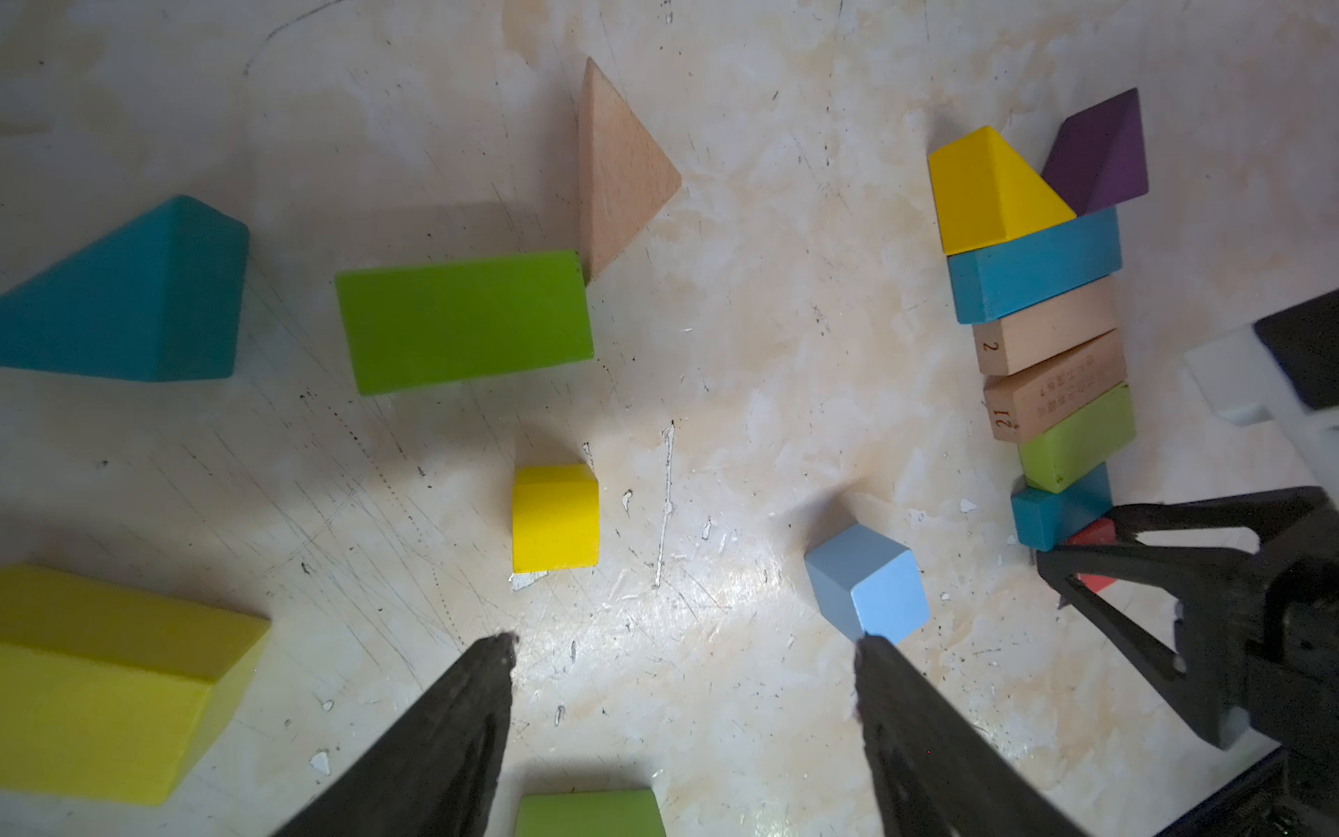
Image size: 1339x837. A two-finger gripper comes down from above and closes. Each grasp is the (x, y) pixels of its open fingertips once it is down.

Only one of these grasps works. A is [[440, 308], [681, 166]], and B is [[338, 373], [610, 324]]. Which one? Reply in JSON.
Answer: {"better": "B", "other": "finger_hits_object"}

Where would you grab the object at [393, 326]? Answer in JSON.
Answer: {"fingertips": [[499, 220], [617, 369]]}

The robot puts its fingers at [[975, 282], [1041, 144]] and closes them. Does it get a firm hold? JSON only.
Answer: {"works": true}

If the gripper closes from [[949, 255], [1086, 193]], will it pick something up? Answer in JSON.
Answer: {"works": false, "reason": "blocked"}

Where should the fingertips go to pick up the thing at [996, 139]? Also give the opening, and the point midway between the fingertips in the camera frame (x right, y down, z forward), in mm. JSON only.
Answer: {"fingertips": [[1010, 105], [1027, 262]], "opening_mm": 58, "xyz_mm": [139, -81, 188]}

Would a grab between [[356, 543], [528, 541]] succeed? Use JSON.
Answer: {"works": false, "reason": "finger_hits_object"}

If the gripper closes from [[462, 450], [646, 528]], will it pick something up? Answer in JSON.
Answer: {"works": true}

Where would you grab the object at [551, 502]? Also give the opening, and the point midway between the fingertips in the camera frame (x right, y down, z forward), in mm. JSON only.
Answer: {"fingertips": [[480, 513], [619, 503]], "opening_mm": 45, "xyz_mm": [-40, 33, 155]}

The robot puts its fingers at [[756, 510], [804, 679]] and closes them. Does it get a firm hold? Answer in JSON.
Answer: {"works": false, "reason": "misses"}

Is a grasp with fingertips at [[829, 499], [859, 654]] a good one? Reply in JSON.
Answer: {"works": true}

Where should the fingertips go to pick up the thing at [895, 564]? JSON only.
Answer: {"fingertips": [[775, 624], [916, 527]]}

